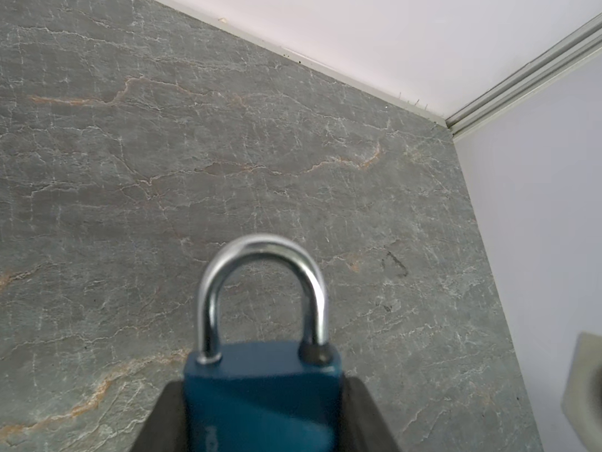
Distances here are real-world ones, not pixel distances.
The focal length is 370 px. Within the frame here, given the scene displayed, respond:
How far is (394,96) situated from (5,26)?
0.60 m

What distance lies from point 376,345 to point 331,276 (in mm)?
92

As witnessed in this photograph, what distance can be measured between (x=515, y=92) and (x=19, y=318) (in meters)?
0.81

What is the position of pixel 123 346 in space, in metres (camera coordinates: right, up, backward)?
(-0.153, -0.095, -0.312)

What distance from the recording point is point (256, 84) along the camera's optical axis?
0.51 meters

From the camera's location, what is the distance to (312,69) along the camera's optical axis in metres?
0.59

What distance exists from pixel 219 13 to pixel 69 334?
0.43 m

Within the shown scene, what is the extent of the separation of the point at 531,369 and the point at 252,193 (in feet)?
1.65

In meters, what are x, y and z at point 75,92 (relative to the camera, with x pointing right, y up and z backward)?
(-0.235, 0.129, -0.354)

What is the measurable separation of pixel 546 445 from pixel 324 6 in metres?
0.66

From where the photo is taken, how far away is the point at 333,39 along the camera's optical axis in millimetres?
597

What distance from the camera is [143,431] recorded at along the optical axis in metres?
0.08

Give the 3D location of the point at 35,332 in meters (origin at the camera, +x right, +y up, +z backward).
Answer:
(-0.209, -0.078, -0.278)

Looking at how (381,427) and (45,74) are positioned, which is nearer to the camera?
(381,427)

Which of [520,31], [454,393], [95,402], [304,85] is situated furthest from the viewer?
[520,31]

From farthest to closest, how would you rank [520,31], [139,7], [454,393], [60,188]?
[520,31], [454,393], [139,7], [60,188]

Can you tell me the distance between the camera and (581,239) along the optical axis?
631 mm

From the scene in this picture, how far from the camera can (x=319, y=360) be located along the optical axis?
0.300 ft

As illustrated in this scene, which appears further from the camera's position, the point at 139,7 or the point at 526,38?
the point at 526,38

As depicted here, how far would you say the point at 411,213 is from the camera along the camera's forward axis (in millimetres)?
611

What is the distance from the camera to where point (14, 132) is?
30.9 cm

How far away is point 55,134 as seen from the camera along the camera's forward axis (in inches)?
12.98
